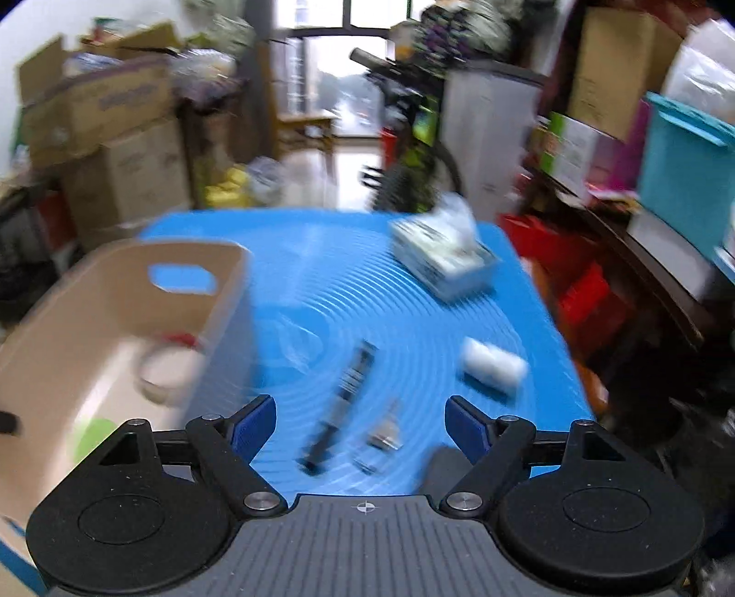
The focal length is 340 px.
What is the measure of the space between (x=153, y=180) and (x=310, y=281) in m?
0.853

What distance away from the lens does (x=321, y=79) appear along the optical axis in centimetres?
246.5

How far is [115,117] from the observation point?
631mm

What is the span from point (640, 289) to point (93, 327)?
108.5 centimetres

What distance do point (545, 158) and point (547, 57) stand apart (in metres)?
1.152

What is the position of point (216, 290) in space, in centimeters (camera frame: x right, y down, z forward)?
(-14.9, -3.4, 31.9)

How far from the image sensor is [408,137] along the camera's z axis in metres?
0.899

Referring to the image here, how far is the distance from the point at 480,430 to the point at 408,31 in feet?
8.746

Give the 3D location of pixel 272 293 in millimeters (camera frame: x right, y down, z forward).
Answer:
(-120, -39, 426)

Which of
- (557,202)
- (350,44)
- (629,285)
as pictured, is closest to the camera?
(629,285)

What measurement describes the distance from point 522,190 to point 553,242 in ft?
1.163

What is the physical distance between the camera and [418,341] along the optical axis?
0.371m

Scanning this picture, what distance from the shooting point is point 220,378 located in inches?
8.70

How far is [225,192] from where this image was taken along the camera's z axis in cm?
138.1

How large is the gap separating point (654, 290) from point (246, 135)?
2.027 metres

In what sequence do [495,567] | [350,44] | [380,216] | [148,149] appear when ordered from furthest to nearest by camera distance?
[350,44]
[148,149]
[380,216]
[495,567]

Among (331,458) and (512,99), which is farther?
(512,99)

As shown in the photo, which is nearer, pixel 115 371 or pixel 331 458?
pixel 331 458

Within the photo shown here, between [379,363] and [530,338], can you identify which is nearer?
[379,363]

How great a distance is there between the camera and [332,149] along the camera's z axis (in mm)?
1801

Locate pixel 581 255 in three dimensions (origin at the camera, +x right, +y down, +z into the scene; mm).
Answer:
(658, -210, 890)

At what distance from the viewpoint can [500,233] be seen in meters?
0.580

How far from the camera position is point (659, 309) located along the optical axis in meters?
0.508
